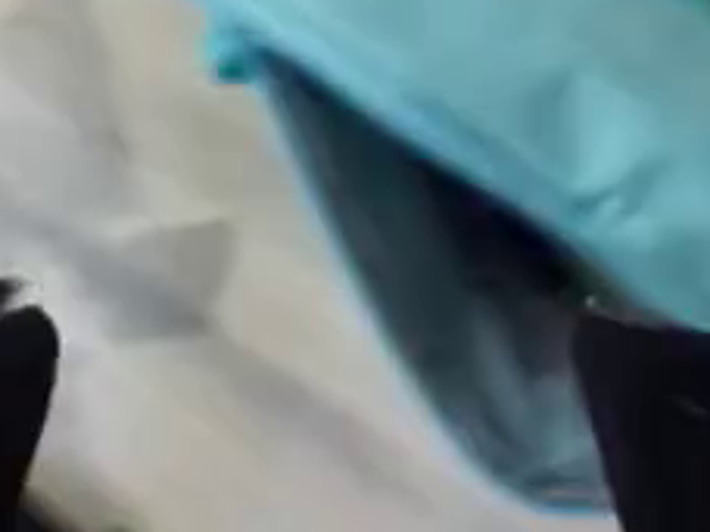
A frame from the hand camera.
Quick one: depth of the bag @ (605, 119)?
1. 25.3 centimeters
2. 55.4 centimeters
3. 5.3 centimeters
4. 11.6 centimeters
1
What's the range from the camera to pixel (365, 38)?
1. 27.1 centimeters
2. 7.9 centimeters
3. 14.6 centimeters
1
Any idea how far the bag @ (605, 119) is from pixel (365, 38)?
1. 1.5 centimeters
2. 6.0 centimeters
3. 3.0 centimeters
2
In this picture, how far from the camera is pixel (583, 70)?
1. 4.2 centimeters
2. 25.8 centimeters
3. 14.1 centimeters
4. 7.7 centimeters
2
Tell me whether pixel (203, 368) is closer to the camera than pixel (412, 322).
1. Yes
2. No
2
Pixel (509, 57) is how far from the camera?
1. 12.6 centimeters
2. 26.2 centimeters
2
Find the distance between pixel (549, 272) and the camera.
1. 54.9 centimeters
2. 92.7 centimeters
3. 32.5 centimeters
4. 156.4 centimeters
3
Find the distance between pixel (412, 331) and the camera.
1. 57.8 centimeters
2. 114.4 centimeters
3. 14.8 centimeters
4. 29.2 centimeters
4
